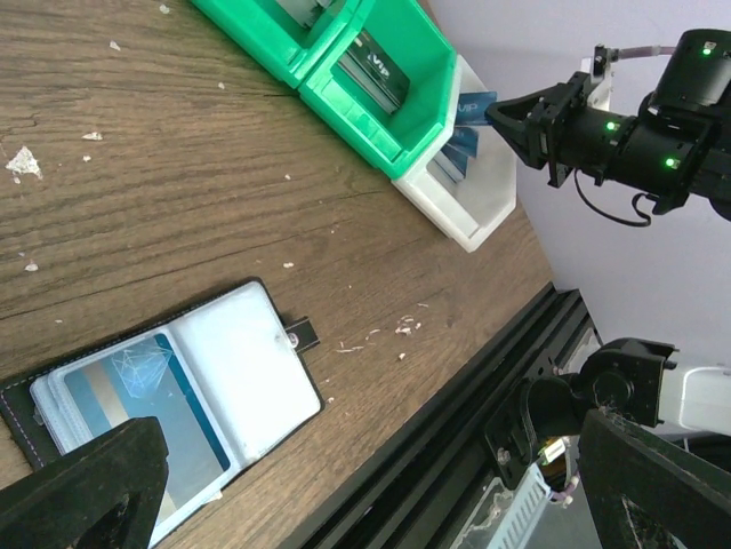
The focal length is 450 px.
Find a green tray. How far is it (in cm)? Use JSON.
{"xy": [390, 140], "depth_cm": 40.6}
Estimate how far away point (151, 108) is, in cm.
29.9
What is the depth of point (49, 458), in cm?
20.1
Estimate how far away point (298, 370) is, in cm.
28.8
